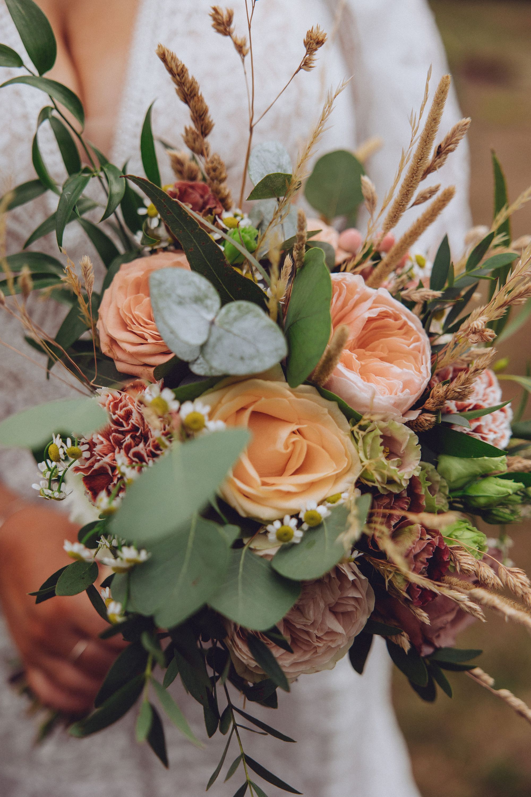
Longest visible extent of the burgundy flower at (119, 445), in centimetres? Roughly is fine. 6
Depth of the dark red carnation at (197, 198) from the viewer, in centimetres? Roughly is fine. 39
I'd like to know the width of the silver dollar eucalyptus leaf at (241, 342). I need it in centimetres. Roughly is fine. 4
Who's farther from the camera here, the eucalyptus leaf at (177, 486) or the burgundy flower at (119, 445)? burgundy flower
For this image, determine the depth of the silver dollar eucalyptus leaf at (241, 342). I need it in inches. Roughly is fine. 11
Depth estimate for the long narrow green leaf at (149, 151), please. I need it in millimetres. 435
